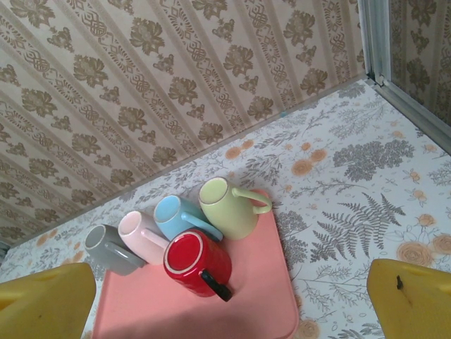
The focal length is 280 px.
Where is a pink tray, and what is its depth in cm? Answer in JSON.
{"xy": [143, 305], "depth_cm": 50.2}
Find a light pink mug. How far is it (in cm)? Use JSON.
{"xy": [139, 233], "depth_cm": 48.7}
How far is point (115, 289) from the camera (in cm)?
55.1
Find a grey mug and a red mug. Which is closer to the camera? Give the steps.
Grey mug: at (103, 244), depth ~ 50.6 cm
Red mug: at (196, 263), depth ~ 40.5 cm
Compare the depths: 40.5 < 50.6
Answer: red mug
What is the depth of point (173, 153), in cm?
73.9
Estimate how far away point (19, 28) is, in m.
0.494
